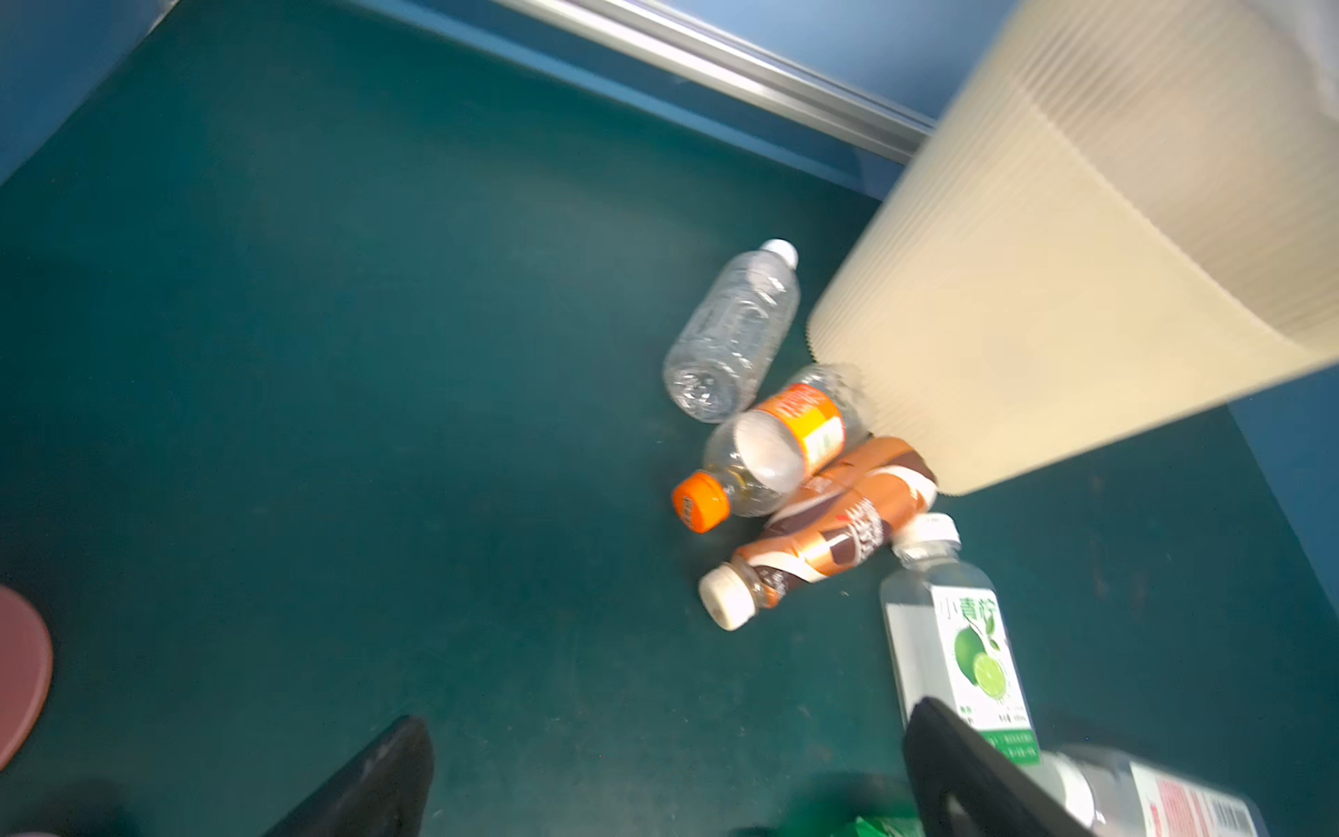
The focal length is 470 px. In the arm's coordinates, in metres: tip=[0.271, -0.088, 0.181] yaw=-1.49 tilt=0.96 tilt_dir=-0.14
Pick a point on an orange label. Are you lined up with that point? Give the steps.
Orange label: at (806, 411)
Going straight down, the gripper lands at: (555, 714)
Gap right in the picture ≈ 0.132 m
Gap up in the picture ≈ 0.154 m
Picture right, in the arm's axes = (cos(yaw), sin(yaw)) = (cos(-1.49), sin(-1.49)) = (0.081, -0.997)
Picture up, in the arm's axes = (-sin(yaw), cos(yaw)) = (0.997, 0.081)
Move = gap right × picture right + gap up × picture up = 0.132 × (0.081, -0.997) + 0.154 × (0.997, 0.081) = (0.164, -0.119) m
Goal = tip + move = (0.271, -0.088) + (0.164, -0.119) = (0.435, -0.207) m
Distance to move = √(0.164² + (-0.119)²) = 0.203 m
Lined up (within 0.02 m)? 0.203 ≥ 0.02, so no
